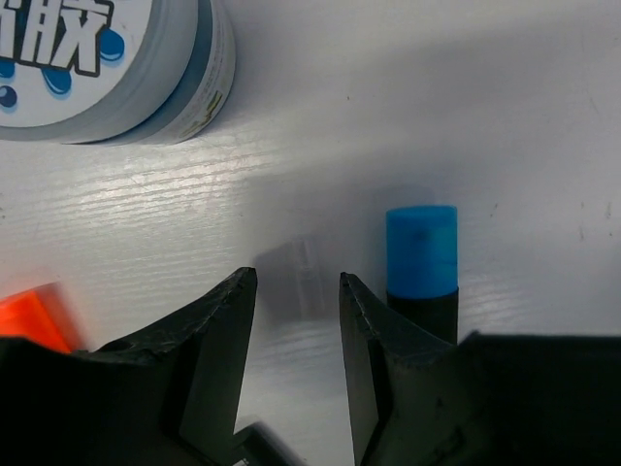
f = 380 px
[INFO] range the table at x=296, y=277 to the blue-capped marker at x=422, y=252: 2.0 inches
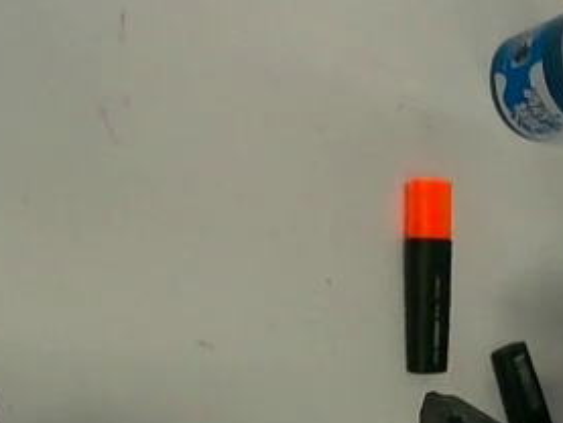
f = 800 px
[INFO] range the spot at x=399, y=230 to the spot at x=236, y=37: 5.3 inches
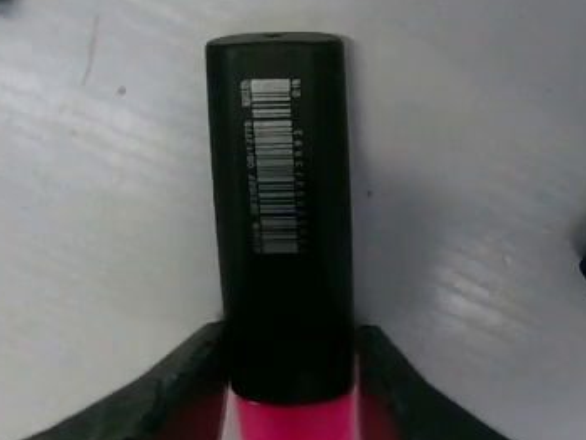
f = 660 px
[INFO] range the pink-capped black marker at x=279, y=227 to the spot at x=2, y=104: 2.3 inches
